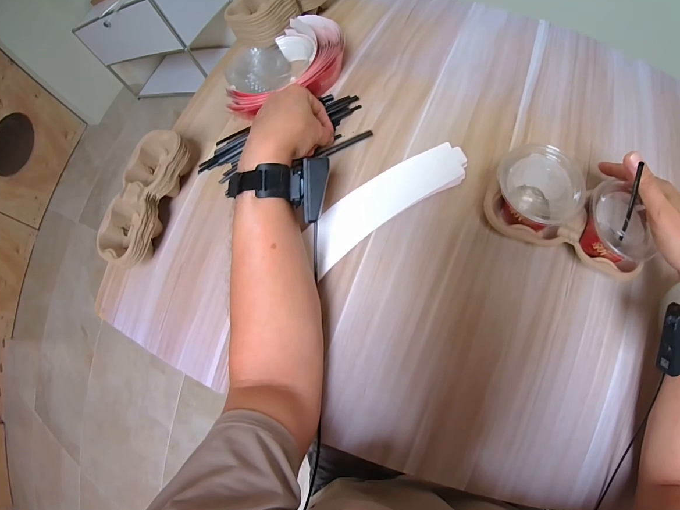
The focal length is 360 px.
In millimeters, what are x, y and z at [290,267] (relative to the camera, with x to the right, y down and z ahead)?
(-50, 12, 359)

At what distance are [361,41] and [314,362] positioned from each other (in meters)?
0.534

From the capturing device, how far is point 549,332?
1.187 ft

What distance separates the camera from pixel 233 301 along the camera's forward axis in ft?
1.186

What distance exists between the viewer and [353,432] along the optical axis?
1.253ft

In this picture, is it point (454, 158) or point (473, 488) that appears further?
point (454, 158)

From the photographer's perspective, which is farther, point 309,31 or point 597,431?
point 309,31

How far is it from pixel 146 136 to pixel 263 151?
30.0cm

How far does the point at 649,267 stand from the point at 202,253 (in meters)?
0.623

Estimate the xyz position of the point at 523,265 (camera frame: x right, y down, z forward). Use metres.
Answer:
(0.220, 0.010, 0.393)

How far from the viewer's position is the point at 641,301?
1.112 ft

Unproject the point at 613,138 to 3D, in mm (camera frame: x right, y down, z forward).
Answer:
(404, -195, 410)

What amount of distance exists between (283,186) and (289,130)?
6.3 centimetres

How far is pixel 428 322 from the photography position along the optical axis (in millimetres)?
402

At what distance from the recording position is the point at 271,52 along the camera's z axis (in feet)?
1.748

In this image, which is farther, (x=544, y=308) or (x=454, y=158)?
(x=454, y=158)

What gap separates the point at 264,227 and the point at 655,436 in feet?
1.549

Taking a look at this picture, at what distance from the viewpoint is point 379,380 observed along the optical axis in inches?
15.56

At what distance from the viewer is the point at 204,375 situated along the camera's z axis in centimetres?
44.5

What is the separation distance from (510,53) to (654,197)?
392 millimetres

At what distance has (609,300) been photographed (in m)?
0.351
